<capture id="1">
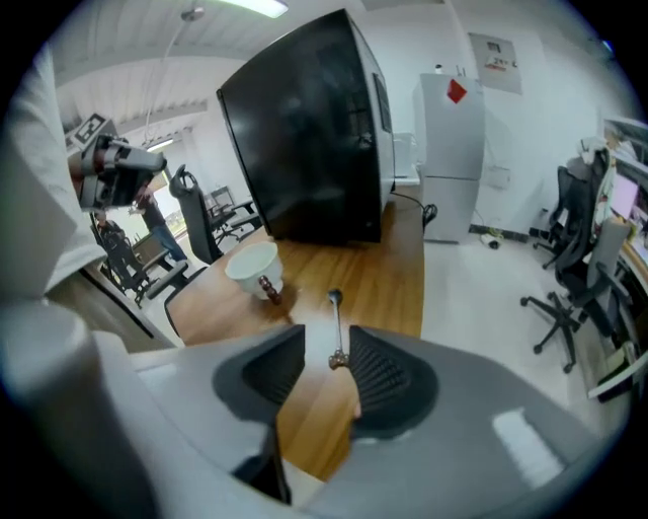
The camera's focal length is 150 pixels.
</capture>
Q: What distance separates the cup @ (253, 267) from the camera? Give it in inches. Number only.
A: 12.0
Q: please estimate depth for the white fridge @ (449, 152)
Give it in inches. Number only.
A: 34.1
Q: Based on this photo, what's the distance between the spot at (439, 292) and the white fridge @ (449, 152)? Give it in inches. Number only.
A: 43.2
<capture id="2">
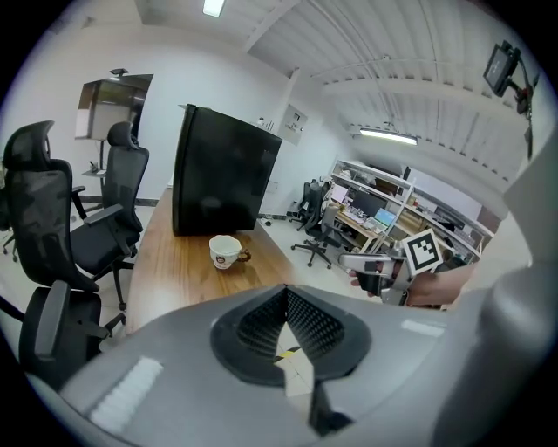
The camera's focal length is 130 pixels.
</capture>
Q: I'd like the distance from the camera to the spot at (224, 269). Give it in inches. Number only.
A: 16.7
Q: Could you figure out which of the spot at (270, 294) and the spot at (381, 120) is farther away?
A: spot at (381, 120)
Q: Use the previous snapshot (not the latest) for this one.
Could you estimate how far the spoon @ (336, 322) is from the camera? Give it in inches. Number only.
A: 8.8
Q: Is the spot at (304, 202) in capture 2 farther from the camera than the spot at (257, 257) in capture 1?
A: Yes.
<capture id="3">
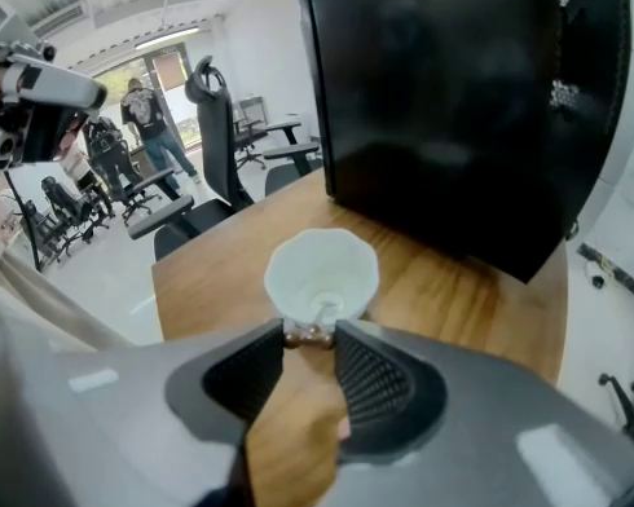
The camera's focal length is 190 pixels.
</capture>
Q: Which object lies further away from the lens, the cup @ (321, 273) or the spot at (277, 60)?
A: spot at (277, 60)
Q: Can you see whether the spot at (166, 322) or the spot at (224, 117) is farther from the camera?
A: spot at (224, 117)
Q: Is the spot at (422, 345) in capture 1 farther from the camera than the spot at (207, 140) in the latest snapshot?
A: No.
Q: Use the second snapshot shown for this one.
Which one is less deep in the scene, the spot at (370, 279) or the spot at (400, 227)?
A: spot at (370, 279)
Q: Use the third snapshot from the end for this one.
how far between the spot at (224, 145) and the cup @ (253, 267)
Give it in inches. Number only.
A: 143.1
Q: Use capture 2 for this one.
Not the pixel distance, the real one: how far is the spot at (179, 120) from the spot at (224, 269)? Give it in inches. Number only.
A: 81.7
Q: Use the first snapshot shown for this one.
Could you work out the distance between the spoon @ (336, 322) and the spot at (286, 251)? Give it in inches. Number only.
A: 10.1
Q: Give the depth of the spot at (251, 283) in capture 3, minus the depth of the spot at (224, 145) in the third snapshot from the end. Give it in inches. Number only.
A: -83.3
